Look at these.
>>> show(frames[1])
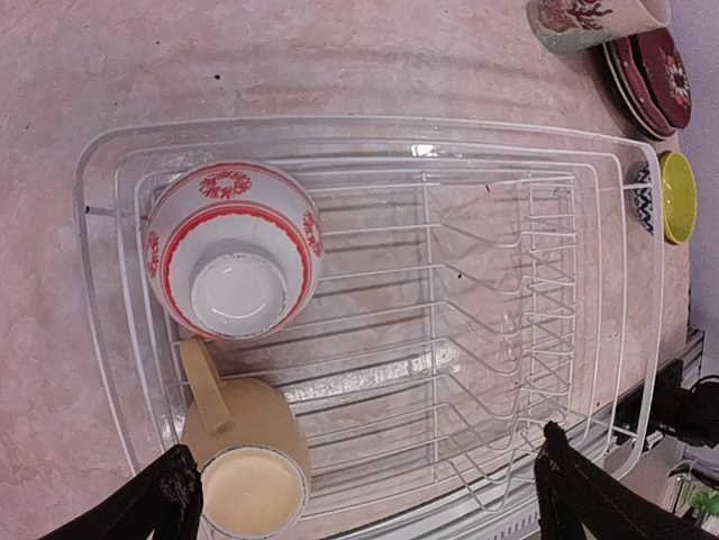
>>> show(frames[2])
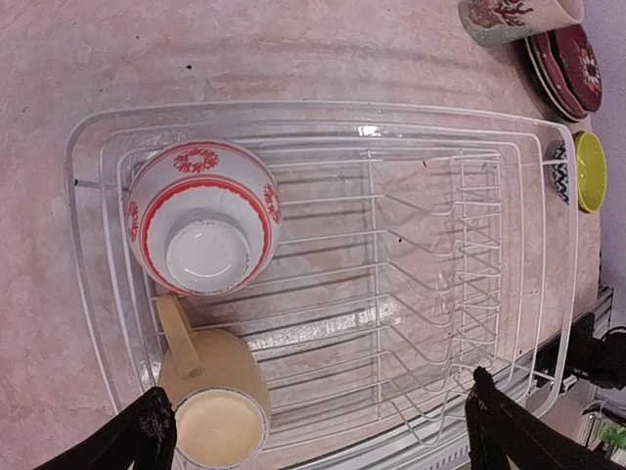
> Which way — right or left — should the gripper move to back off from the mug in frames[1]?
Right.
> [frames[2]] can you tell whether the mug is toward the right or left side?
Left.
